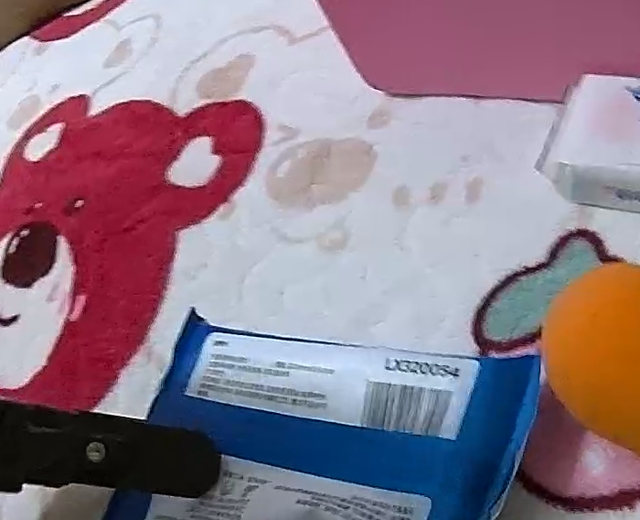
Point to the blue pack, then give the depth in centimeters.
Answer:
(336, 461), 15.8 centimeters

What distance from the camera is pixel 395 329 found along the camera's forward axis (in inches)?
7.57

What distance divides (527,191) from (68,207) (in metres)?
0.22

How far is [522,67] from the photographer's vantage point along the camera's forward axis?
0.701 feet

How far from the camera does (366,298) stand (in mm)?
204

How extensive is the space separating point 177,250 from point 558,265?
0.14 metres

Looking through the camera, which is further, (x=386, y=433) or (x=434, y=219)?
(x=434, y=219)

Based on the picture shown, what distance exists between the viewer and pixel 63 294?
0.28 m

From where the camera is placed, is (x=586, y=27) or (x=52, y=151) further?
(x=52, y=151)

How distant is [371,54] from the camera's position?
0.803 ft

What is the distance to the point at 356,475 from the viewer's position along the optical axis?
0.15 meters

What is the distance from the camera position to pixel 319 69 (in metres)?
0.29

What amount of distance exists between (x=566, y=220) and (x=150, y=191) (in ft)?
0.59

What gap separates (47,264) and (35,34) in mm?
359

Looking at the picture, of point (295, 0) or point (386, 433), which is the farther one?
point (295, 0)

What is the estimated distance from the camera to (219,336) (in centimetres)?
20.7

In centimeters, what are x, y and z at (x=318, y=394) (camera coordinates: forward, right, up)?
(17.3, 0.0, -3.4)

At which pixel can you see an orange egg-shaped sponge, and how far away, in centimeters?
(637, 361), 12.6 centimeters

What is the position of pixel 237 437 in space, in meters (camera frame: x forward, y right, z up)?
(0.179, -0.022, -0.046)
